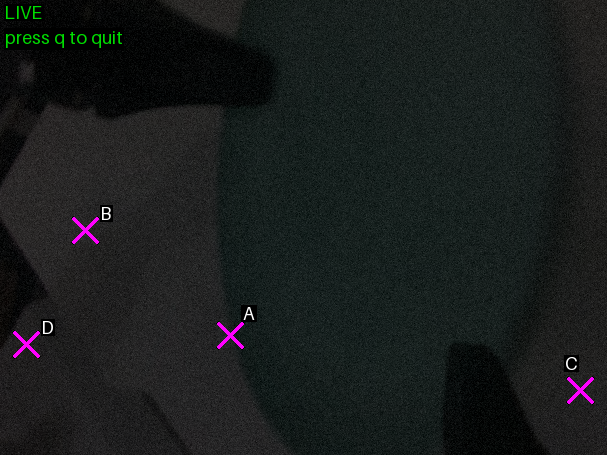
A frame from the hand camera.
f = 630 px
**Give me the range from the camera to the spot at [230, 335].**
Approximately 44.8cm

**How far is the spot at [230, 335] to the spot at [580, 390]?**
Approximately 23.9cm

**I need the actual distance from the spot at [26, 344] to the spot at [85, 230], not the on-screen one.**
Approximately 75.4cm

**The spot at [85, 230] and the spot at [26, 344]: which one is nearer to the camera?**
The spot at [85, 230]

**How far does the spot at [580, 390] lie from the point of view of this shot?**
Approximately 28.6cm

